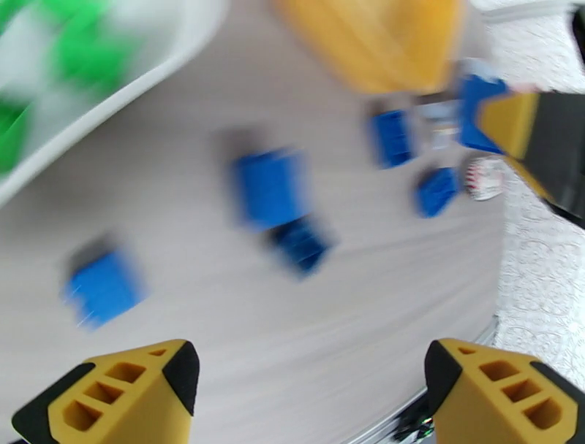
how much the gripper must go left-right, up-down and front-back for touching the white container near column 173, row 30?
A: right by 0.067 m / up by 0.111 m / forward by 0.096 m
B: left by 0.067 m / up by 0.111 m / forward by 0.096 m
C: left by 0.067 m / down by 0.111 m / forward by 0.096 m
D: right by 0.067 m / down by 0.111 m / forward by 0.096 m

B

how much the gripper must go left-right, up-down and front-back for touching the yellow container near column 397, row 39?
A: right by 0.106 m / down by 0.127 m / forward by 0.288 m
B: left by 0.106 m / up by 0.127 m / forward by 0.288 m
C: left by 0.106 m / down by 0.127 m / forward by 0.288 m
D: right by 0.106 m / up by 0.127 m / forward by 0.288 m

D

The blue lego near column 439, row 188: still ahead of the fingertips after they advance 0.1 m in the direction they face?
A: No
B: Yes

B

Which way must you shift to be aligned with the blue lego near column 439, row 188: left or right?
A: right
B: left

A

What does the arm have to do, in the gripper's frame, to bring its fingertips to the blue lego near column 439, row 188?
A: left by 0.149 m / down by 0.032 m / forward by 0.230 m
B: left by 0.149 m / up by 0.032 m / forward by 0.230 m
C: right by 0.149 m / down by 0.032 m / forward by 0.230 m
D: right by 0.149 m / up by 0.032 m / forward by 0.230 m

C

